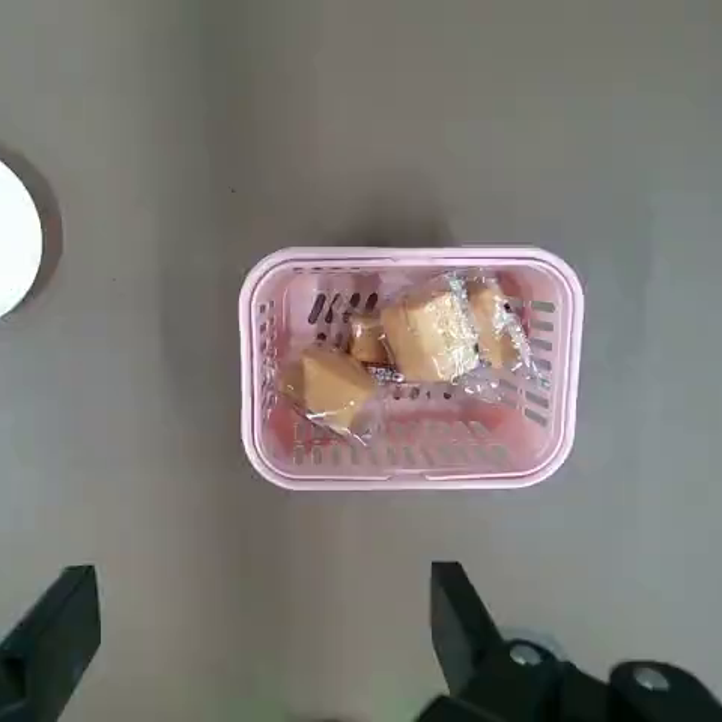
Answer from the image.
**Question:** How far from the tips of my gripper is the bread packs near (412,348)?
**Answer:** 38.8 cm

